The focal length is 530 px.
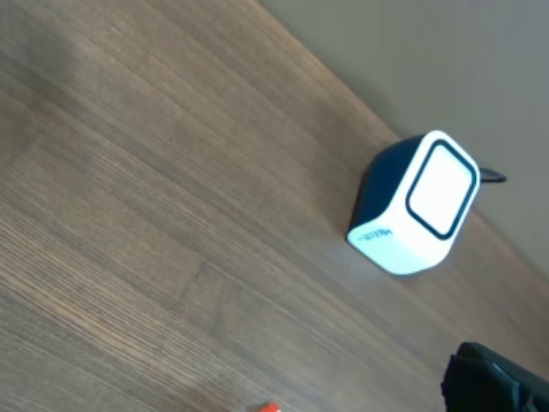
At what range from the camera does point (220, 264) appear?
0.438m

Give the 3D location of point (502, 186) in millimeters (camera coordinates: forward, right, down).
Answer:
(674, 267, -24)

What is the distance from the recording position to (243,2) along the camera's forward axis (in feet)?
1.746

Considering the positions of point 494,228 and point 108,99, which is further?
point 494,228

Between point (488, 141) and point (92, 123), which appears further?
point (488, 141)

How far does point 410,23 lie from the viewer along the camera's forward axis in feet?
1.749

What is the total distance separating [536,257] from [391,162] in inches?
12.98

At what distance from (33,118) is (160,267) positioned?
0.147 meters

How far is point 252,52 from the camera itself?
523 millimetres

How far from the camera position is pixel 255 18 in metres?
0.540

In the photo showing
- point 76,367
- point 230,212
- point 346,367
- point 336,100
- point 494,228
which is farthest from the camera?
point 494,228

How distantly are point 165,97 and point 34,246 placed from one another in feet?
0.566

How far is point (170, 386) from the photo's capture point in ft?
1.256

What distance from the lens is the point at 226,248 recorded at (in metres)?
0.446

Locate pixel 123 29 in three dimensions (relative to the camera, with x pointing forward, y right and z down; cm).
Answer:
(42.9, -12.9, -15.1)

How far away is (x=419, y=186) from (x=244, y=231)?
0.572 ft

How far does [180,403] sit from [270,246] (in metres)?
0.157

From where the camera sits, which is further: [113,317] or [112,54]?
[112,54]

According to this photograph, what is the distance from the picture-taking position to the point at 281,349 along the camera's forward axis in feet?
1.508

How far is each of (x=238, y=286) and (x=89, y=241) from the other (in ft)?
0.443

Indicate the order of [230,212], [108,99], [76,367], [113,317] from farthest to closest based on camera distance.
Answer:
[230,212] → [108,99] → [113,317] → [76,367]

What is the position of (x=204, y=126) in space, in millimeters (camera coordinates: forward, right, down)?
(461, -63, -70)

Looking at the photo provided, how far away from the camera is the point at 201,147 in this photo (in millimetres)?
452
